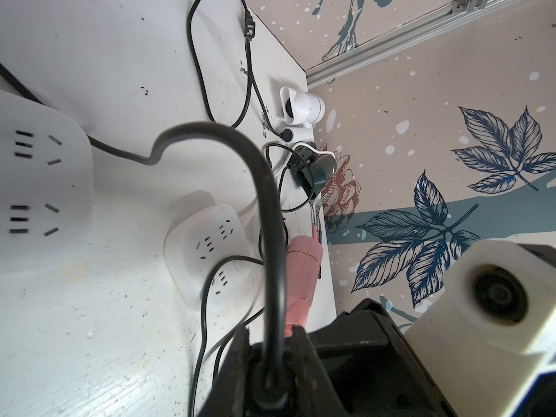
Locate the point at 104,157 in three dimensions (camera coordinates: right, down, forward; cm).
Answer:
(-15.1, -4.1, 19.6)

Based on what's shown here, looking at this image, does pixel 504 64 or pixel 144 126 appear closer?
pixel 144 126

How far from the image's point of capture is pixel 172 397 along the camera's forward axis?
0.23 metres

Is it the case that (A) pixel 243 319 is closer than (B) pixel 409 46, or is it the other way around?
(A) pixel 243 319

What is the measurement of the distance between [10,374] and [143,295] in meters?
0.09

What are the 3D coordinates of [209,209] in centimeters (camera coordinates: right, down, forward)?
(-8.2, 0.0, 27.4)

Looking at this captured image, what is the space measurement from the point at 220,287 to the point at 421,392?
7.71 inches

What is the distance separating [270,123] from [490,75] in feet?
1.70

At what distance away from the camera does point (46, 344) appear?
0.15 metres

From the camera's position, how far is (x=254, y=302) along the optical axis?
36.0cm

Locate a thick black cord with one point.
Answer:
(269, 202)

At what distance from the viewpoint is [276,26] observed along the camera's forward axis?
55.5 cm

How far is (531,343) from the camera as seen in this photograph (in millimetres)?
90

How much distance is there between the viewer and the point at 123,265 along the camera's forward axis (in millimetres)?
200

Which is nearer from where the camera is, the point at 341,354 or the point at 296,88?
the point at 341,354

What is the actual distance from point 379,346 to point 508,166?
2.027ft

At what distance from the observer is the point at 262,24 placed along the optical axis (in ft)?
1.61

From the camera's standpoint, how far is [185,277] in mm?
228
